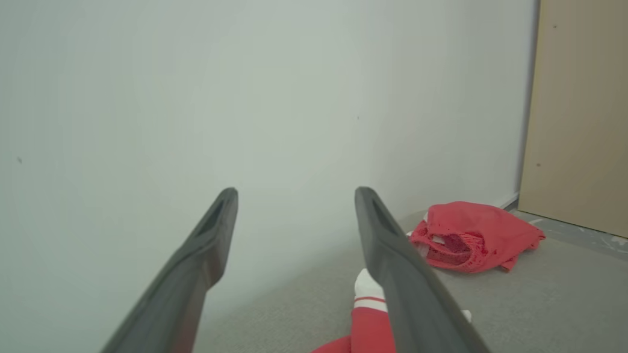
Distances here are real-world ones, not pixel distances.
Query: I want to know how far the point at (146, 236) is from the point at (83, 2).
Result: My estimate is 34.2 cm.
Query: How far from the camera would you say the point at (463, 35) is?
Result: Approximately 87.6 cm.
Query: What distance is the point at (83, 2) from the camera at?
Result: About 35.7 cm.
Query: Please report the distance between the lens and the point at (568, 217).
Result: I'd say 117.7 cm.
